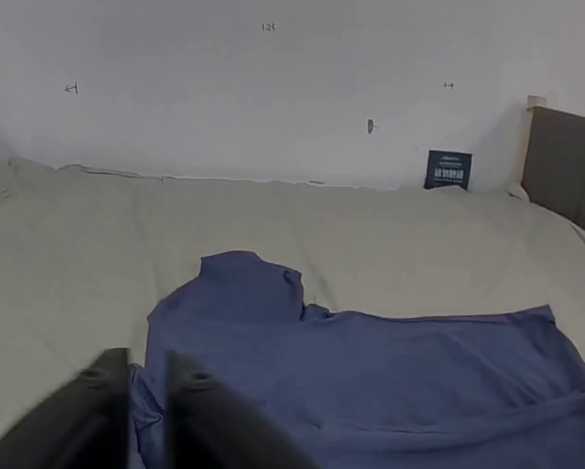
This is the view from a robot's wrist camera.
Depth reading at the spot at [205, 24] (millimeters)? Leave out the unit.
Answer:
1031
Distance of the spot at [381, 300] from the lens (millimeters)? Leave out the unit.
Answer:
610
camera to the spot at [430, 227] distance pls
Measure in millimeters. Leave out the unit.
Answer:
914
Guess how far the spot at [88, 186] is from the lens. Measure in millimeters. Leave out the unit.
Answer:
912
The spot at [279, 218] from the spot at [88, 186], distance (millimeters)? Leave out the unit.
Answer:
507
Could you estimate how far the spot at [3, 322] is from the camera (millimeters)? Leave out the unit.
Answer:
398
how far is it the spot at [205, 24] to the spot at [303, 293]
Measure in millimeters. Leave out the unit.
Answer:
869
